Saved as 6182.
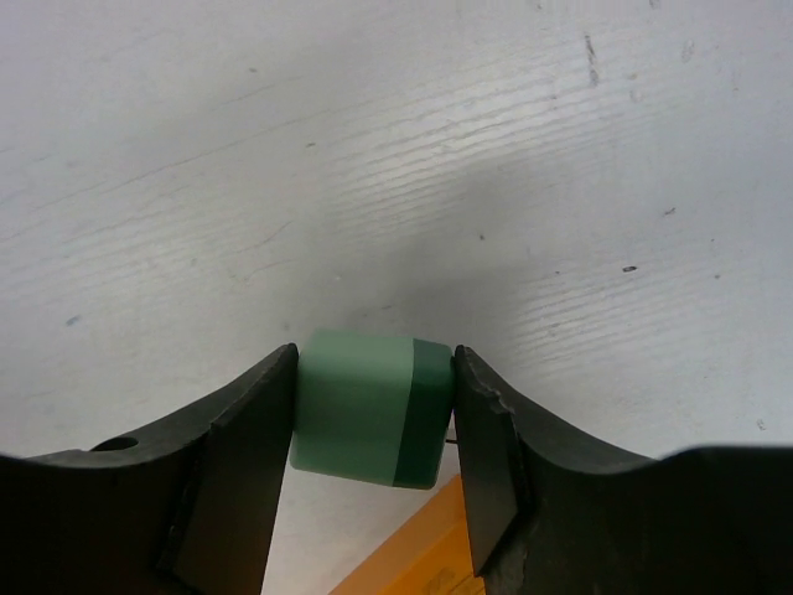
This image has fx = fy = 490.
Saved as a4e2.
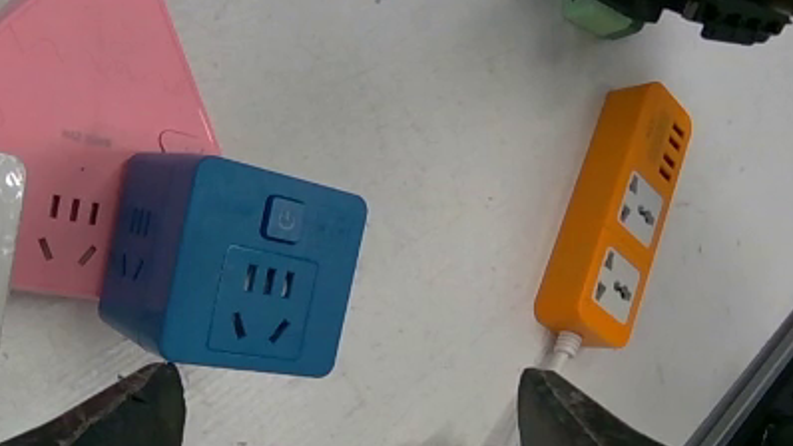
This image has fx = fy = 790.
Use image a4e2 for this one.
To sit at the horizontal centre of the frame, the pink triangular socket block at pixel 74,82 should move right.
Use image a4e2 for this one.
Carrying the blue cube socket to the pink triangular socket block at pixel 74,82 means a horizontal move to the left in the frame.
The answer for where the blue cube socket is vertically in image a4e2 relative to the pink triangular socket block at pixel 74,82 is down.
